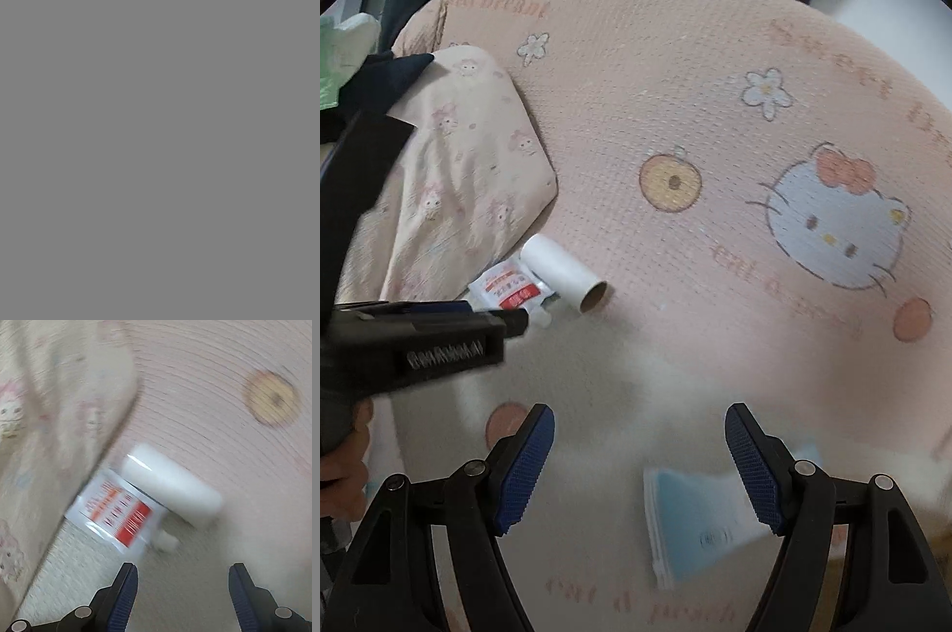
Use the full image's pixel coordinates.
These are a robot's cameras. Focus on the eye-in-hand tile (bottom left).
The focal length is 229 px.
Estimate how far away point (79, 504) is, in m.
0.188
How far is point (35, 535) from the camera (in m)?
0.146
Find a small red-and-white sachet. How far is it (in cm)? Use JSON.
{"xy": [112, 509], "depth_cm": 19.8}
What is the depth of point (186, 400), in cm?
23.6
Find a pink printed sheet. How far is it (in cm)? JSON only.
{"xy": [265, 337], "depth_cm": 18.5}
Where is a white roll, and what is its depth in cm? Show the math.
Pixel: (170, 489)
Endpoints: (160, 503), (185, 467)
Apparent span = sqrt((185 - 160)**2 + (503 - 467)**2) = 44 px
Physical span ~ 4.3 cm
Depth = focal length * physical span / apparent span = 229 * 4.3 / 44 = 22.4 cm
